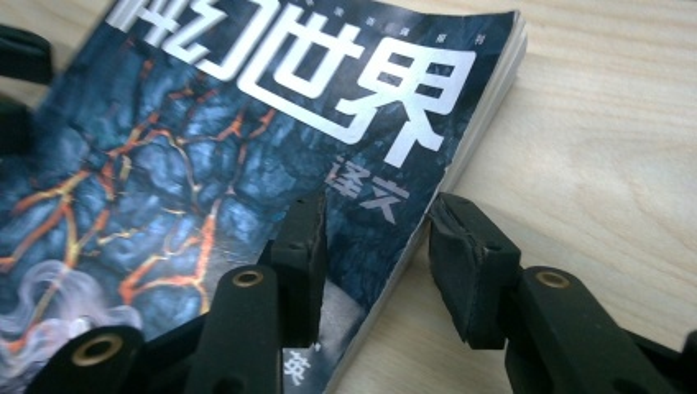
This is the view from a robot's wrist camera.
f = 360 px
Q: What distance is the spot at pixel column 587, row 332 from the camera at?
A: 54 millimetres
Q: Point to the magazine, then give the depth in millimeters. Write "missing" for anything that's not in the picture.
A: column 204, row 148, 121 millimetres
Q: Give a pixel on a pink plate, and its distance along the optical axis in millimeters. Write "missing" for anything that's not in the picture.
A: missing
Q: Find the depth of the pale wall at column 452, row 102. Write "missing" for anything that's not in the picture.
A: missing
